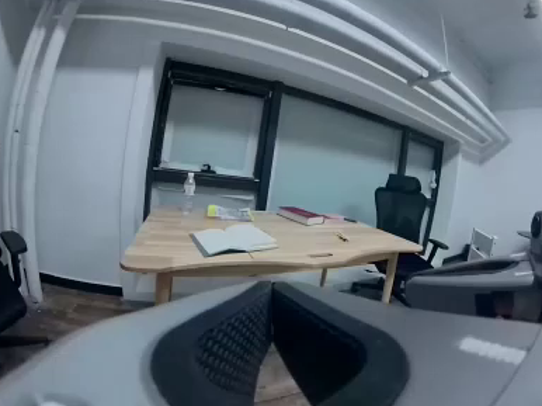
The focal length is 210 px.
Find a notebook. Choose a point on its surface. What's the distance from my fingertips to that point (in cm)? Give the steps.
Where the fingertips would meet: at (285, 277), depth ≈ 11.0 cm
Notebook: at (233, 238), depth ≈ 82.7 cm
Ahead = object depth - fingertip depth = 82.7 - 11.0 = 71.7 cm
Right of the fingertips ≈ -15.6 cm
Down from the fingertips ≈ 18.0 cm
Total distance = √(ahead² + right² + down²) = √(71.7² + (-15.6)² + 18.0²) = 75.6 cm
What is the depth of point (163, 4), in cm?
106.0
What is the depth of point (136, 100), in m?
1.167
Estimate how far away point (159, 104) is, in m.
1.450
